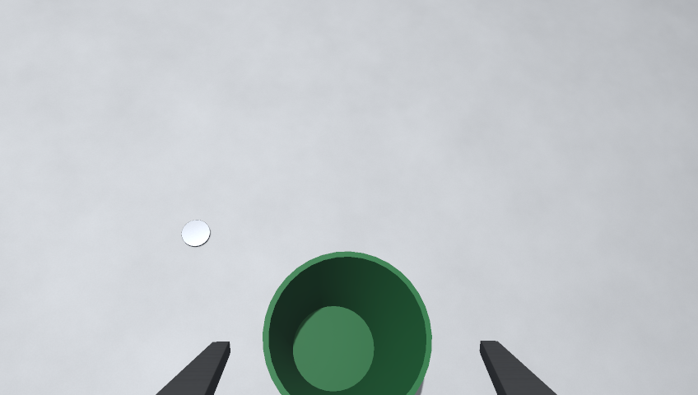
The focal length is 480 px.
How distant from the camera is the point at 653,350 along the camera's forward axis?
354 millimetres

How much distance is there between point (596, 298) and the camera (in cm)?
36.4

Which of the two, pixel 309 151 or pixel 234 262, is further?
pixel 309 151

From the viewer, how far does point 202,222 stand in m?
0.35

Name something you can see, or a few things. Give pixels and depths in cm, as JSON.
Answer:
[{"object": "cup", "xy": [346, 329], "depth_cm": 32.9}, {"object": "coin", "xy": [196, 233], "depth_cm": 34.3}]

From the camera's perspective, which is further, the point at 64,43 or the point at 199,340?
the point at 64,43

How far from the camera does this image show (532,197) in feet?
1.28

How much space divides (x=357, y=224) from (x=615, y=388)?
0.22 metres

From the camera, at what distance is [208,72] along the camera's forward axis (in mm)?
396

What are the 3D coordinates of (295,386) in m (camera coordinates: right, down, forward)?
(-0.029, 0.104, 0.263)

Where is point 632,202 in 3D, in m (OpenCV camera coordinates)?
(0.238, 0.004, 0.399)

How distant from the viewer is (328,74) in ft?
1.35

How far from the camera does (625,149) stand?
0.42 meters

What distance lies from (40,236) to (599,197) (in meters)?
0.43

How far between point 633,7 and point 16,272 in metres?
0.59

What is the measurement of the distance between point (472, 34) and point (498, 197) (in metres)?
0.16

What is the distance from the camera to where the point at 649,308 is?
1.201ft

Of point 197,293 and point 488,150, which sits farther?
point 488,150
